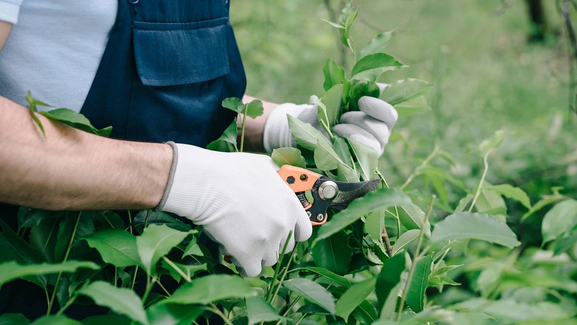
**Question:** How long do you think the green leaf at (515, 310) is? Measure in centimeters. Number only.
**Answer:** 10

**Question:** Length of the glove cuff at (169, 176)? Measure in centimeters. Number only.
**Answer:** 8

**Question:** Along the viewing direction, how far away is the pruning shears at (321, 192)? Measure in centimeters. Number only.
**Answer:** 88

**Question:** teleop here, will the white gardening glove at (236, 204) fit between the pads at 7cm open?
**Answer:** no

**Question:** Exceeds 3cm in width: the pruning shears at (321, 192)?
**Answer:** yes

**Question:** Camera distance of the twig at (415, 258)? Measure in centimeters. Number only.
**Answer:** 68

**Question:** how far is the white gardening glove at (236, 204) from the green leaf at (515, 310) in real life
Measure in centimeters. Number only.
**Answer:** 36

